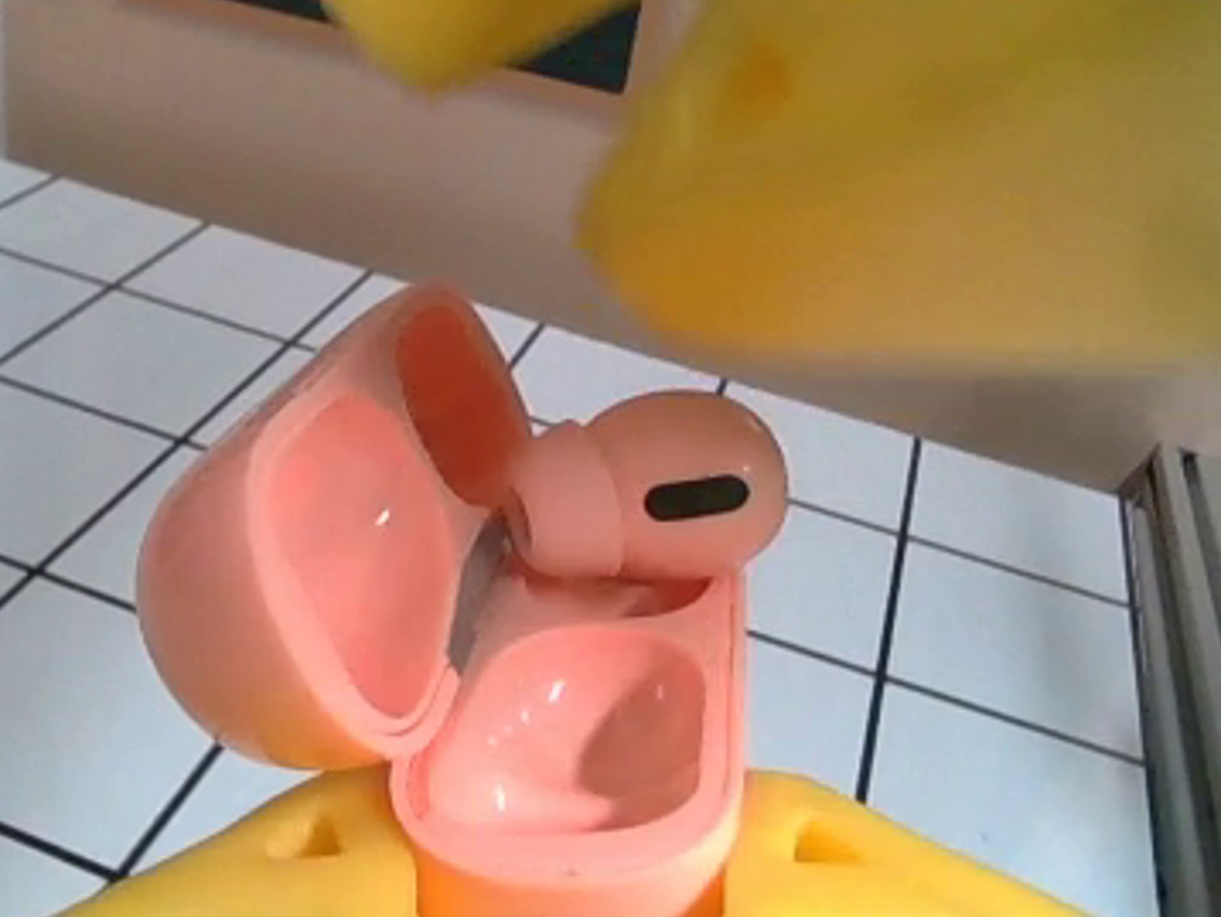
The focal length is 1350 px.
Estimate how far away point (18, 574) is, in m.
0.49
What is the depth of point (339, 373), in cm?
9.3
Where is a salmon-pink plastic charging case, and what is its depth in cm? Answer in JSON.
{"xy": [564, 782], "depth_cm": 8.9}
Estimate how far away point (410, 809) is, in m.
0.08
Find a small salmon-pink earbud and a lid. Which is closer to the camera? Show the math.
Small salmon-pink earbud: pixel (663, 492), depth ~ 10.4 cm
Lid: pixel (301, 570), depth ~ 8.0 cm
Comparison: 8.0 < 10.4
Answer: lid
